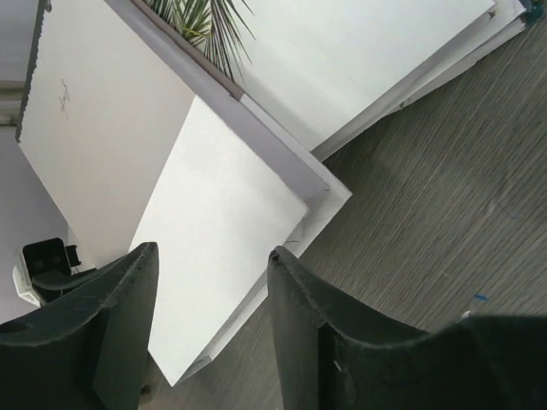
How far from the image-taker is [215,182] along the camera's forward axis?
21.8cm

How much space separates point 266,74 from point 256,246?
0.311ft

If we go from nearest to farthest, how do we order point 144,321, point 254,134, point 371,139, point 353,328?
point 353,328 → point 144,321 → point 254,134 → point 371,139

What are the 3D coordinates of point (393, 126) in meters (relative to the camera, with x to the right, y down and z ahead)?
(0.082, -0.054, 0.295)

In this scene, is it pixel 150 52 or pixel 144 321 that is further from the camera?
pixel 150 52

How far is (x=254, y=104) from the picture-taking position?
0.771 ft

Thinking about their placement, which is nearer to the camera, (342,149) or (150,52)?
(150,52)

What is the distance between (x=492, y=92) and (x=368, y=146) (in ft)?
0.277

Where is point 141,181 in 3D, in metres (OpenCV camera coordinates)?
(-0.085, -0.015, 0.258)

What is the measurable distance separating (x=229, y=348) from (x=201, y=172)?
12.32 inches

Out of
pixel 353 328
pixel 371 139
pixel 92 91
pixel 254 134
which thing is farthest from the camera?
pixel 371 139

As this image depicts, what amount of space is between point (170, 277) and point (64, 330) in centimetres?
19.8

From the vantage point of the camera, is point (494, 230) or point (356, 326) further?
point (494, 230)

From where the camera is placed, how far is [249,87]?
0.238m

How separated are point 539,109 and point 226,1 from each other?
182mm

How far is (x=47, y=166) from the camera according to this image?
0.339 m

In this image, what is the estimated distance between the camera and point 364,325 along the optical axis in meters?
0.078

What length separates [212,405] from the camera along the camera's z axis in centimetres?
51.6

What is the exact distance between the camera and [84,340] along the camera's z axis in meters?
0.065

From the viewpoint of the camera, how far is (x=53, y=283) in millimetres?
311

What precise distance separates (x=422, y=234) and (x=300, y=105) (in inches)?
5.35

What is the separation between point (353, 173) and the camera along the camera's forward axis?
1.060 feet

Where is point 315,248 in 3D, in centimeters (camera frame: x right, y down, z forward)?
(3.5, 3.7, 36.1)
